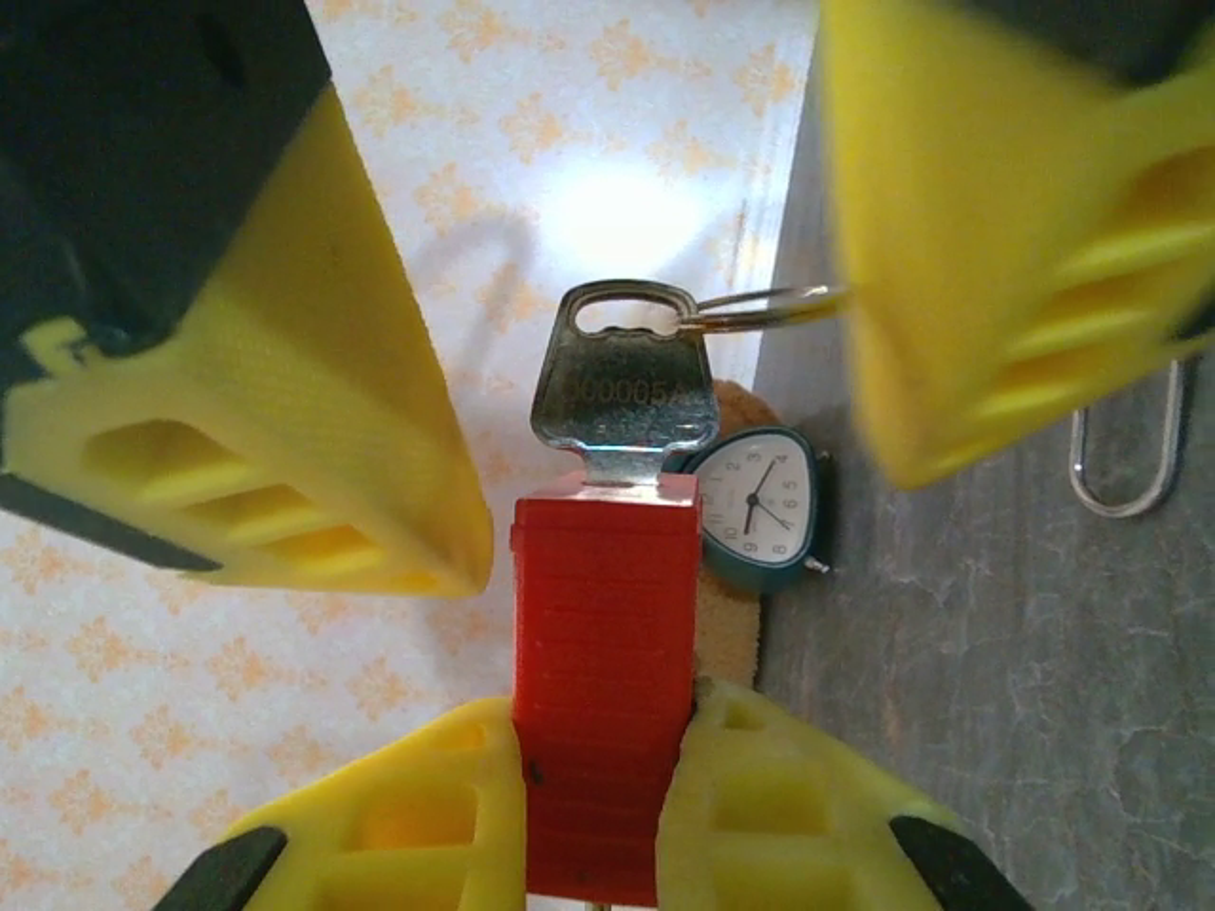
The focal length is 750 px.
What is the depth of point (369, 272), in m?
0.08
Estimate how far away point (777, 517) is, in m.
0.41
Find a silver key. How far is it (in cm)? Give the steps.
Pixel: (627, 399)
Opposite edges: (538, 383), (710, 383)
Apparent size = 710 − 538 = 172 px
Physical size ≈ 2.2 cm
Distance from the camera = focal length × physical size / apparent size = 750 × 2.2 / 172 = 9.6 cm
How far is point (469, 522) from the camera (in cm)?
10.0
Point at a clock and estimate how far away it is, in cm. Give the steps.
Pixel: (756, 475)
Opposite edges: (732, 437), (790, 583)
Apparent size = √((790 − 732)² + (583 − 437)²) = 157 px
Physical size ≈ 8.8 cm
Distance from the camera = focal length × physical size / apparent size = 750 × 8.8 / 157 = 42.0 cm
